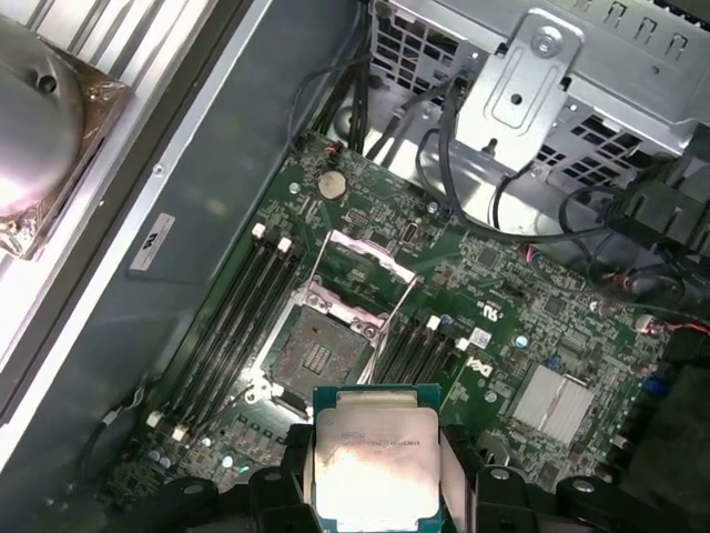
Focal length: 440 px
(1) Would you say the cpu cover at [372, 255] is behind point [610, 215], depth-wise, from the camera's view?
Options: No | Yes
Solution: Yes
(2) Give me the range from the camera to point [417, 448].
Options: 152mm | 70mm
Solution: 152mm
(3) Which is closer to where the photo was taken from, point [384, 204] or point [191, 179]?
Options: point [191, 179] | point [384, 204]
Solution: point [191, 179]
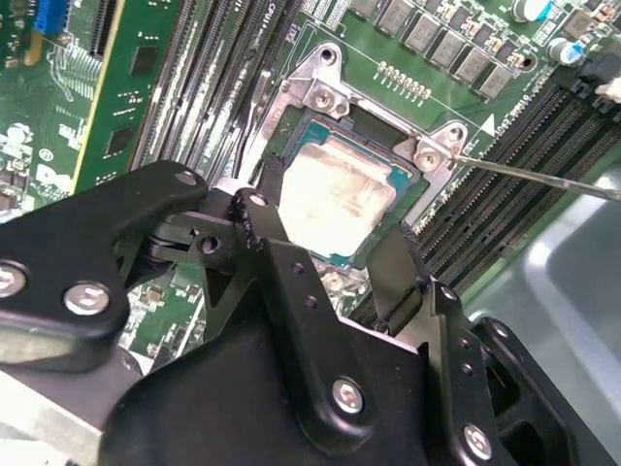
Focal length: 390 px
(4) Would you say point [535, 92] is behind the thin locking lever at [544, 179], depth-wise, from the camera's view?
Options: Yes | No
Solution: Yes
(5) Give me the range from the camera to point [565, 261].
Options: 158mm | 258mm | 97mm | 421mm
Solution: 158mm
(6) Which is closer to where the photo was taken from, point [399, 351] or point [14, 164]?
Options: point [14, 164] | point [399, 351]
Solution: point [399, 351]
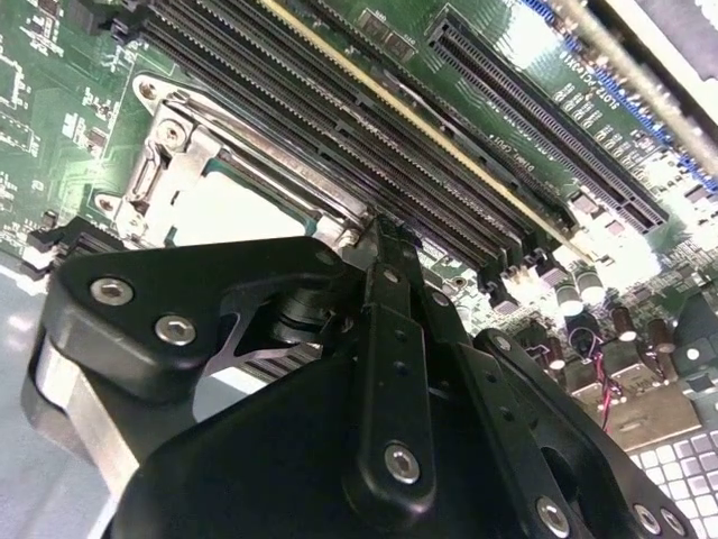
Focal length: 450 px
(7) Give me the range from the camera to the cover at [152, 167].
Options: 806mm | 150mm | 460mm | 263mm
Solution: 150mm
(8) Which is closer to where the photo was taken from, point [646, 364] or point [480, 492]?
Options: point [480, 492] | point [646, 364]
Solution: point [480, 492]
